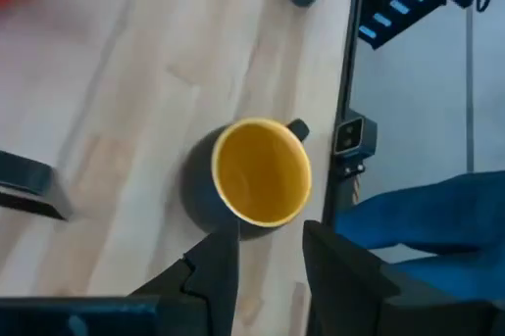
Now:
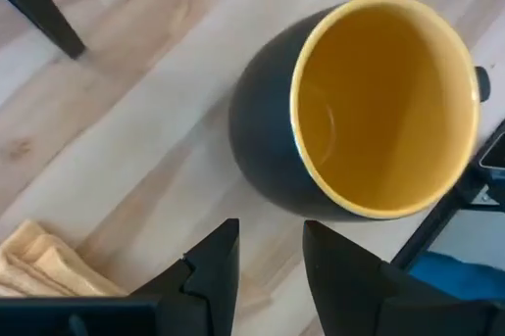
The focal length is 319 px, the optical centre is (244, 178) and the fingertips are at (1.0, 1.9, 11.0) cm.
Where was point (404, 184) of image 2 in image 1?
[290, 200]
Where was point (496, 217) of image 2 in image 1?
[358, 177]
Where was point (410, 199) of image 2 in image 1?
[295, 206]
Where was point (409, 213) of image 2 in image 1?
[297, 213]
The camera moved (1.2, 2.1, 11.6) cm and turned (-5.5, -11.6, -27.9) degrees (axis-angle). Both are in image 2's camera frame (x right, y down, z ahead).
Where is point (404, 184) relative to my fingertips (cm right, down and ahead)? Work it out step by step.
Match in image 1: (290, 200)
Lens distortion: small
Without the rotation = (290, 200) rotated by (5.5, 11.6, 27.9) degrees = (347, 206)
Parallax in x = 347 - 404 = -57 px
Pixels from centre = 347 - 244 = 103 px
Depth = (focal length · move right - pixels from centre · move ahead) / parallax = (319 · 1.2 - 103 · 11.6) / (-57) = (382.8 - 1194.8) / (-57) = -812 / (-57) = 14.2 cm
Right of the camera = (x - centre x) · depth / focal length = (404 - 244) · 14.2 / 319 = 7.1 cm
Down from the camera = (y - centre y) · depth / focal length = (184 - 178) · 14.2 / 319 = 0.3 cm
From the fingertips = (right, down, depth) - fingertips = (7.1, 0.3, 14.2) - (1.0, 1.9, 11.0) = (6.1, -1.6, 3.2) cm
If I closed now, would that point be between the fingertips? no
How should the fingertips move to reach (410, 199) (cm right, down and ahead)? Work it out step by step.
Match in image 1: (295, 206)
Lens distortion: small
Without the rotation = (295, 206) rotated by (5.5, 11.6, 27.9) degrees = (348, 214)
Parallax in x = 348 - 410 = -62 px
Pixels from centre = 348 - 244 = 104 px
Depth = (focal length · move right - pixels from centre · move ahead) / parallax = (319 · 1.2 - 104 · 11.6) / (-62) = (382.8 - 1206.4) / (-62) = -823.6 / (-62) = 13.3 cm
Right of the camera = (x - centre x) · depth / focal length = (410 - 244) · 13.3 / 319 = 6.9 cm
Down from the camera = (y - centre y) · depth / focal length = (199 - 178) · 13.3 / 319 = 0.9 cm
From the fingertips = (right, down, depth) - fingertips = (6.9, 0.9, 13.3) - (1.0, 1.9, 11.0) = (5.9, -1.0, 2.3) cm
If I closed now, would that point be between the fingertips? no
